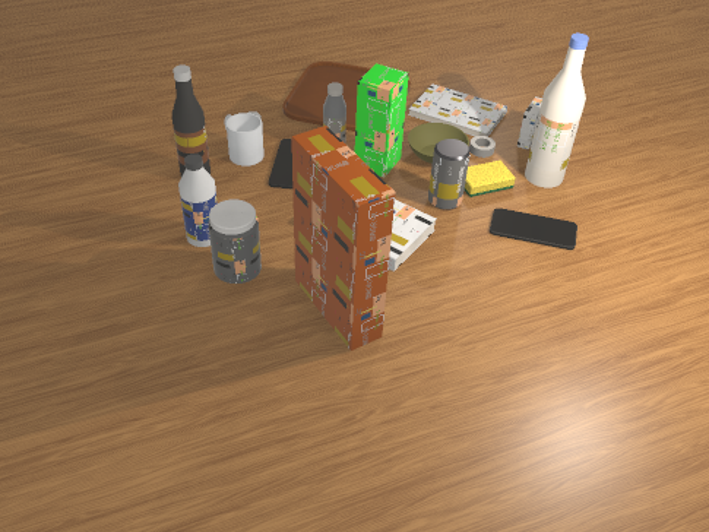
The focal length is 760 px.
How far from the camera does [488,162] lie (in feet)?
5.02

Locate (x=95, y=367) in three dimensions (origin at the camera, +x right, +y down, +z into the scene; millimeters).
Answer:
(-396, 155, 1155)

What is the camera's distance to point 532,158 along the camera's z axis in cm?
150.0

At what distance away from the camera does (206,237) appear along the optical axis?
134.7 cm

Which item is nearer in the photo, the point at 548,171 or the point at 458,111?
the point at 548,171

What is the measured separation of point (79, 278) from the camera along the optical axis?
4.238 feet

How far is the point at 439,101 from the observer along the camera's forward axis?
67.30 inches

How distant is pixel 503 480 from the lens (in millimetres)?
1043

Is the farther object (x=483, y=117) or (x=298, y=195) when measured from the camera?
(x=483, y=117)

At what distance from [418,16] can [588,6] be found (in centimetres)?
48.1

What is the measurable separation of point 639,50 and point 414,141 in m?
0.75

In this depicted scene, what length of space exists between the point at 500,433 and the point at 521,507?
0.12 metres

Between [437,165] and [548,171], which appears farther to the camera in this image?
[548,171]

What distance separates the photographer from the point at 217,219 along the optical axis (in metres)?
1.22

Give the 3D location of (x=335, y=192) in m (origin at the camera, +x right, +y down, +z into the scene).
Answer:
(-0.026, -0.101, 1.040)

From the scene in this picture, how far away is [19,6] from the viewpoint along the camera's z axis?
201.6 centimetres

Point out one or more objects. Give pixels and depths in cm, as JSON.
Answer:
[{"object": "can", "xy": [449, 173], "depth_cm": 139.5}, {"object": "box", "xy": [529, 123], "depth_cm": 157.1}, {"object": "bottle", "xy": [335, 110], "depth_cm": 150.1}]

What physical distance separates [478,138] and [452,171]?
9.71 inches
